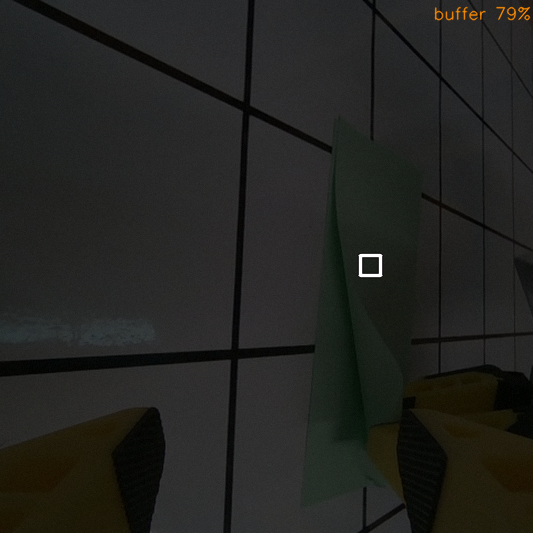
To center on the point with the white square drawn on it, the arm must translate right.
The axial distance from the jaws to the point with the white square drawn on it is 0.16 meters.
